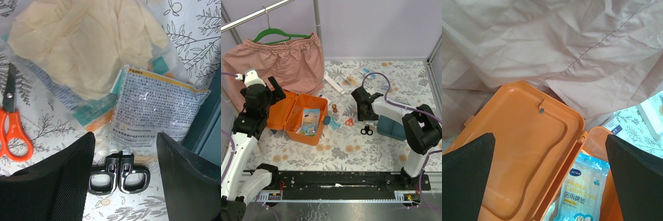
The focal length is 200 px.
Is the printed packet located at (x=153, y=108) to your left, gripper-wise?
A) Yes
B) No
B

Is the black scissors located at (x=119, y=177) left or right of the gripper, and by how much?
Left by 6 millimetres

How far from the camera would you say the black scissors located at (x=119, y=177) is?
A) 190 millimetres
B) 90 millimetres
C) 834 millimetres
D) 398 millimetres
A

